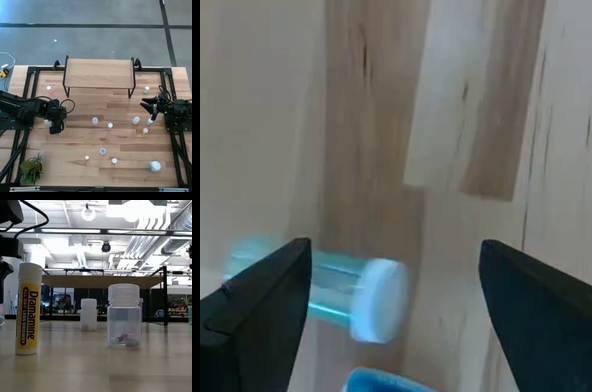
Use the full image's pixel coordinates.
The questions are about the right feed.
Vertically, in the gripper's view, how far is the small bottle at (324, 292) from the jaws' center line? In meters, please. Answer: down by 0.026
How far should you strafe to line up with the small bottle at (324, 292)? In meters, please. Answer: left by 0.026
What's the along-axis gap between the gripper tips and the small bottle at (324, 292)? In meters, please. Digits only. Answer: 0.021
